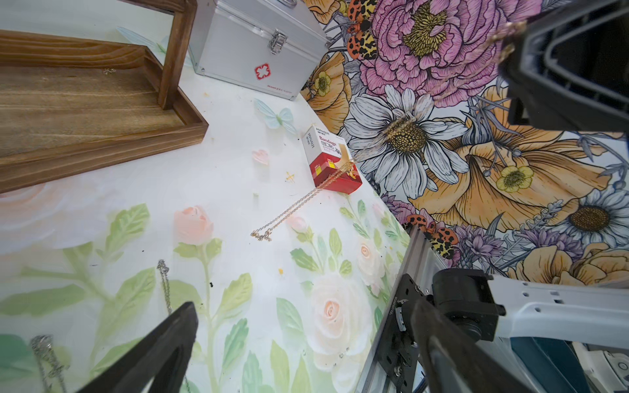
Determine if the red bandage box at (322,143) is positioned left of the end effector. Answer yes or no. No.
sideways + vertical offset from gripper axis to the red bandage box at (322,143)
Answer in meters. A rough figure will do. 0.03 m right; 0.04 m down.
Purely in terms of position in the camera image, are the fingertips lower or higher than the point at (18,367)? Higher.
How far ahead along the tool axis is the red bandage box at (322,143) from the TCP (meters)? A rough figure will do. ~0.41 m.
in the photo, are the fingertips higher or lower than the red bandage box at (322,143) Lower.
